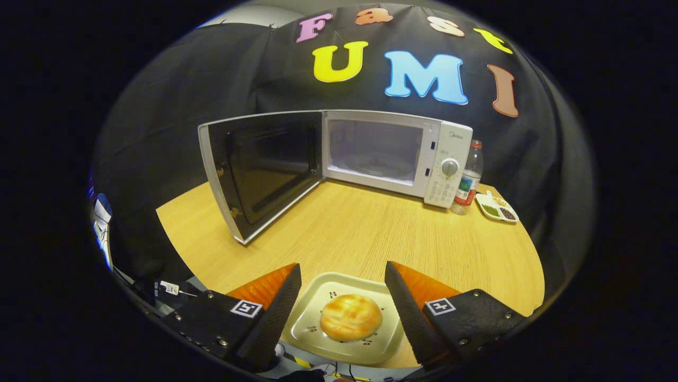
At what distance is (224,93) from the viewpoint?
0.624 m

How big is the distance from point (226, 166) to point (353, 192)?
1.168 ft

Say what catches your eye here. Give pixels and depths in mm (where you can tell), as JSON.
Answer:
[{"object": "round golden bun", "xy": [350, 317]}, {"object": "glass turntable", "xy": [378, 165]}, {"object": "square cream plate", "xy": [312, 323], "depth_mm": 161}, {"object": "small divided dish", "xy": [497, 208]}, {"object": "plastic water bottle", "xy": [469, 180]}, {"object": "wooden table", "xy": [360, 233], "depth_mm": 344}]

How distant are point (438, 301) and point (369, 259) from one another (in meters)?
0.219

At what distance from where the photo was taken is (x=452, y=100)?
0.474 meters

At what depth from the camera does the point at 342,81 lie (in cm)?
64.1

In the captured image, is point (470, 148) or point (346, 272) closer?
point (346, 272)

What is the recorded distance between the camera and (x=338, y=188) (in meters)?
0.527

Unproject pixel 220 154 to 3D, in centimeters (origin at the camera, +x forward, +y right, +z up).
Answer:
(19.2, -17.3, 6.9)

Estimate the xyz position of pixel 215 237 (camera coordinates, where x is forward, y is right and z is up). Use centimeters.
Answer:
(31.1, -29.6, -10.5)

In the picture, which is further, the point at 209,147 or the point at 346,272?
the point at 346,272

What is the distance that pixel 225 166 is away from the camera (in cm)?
20.6

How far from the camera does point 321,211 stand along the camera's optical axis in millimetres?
417

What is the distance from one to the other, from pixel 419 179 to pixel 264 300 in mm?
413

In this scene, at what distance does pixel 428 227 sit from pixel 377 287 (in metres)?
0.214

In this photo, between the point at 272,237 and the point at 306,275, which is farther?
the point at 272,237

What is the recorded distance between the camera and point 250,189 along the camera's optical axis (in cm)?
26.7

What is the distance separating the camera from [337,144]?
17.68 inches
